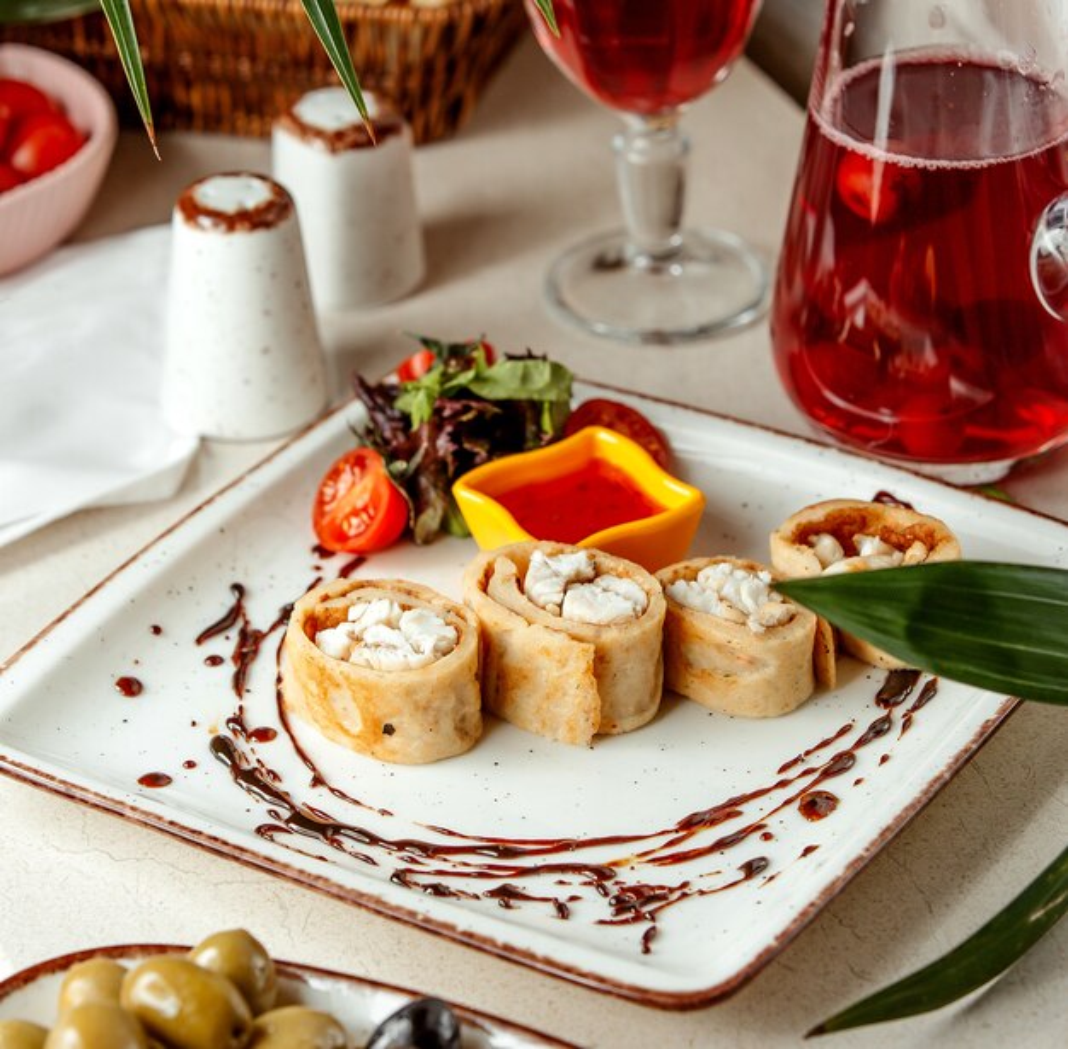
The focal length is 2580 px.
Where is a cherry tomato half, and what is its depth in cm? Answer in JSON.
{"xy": [359, 505], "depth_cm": 75.0}
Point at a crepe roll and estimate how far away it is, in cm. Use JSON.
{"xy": [568, 640], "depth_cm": 66.3}
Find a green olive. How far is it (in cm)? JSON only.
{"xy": [241, 966], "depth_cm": 55.6}
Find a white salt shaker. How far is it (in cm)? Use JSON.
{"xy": [241, 314], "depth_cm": 79.7}
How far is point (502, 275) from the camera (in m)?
0.92
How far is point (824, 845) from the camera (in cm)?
64.1
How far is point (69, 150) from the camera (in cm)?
91.0
